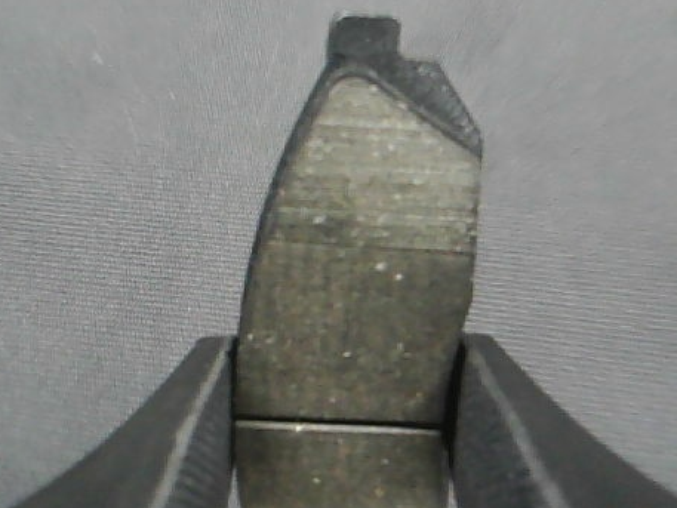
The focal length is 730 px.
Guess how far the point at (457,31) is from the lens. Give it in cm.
32.0 cm
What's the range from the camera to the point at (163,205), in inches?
12.2 in
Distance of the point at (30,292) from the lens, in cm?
30.3 cm
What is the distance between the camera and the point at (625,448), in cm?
26.5 cm
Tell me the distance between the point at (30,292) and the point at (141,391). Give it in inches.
2.5 in
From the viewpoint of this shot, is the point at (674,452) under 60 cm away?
yes
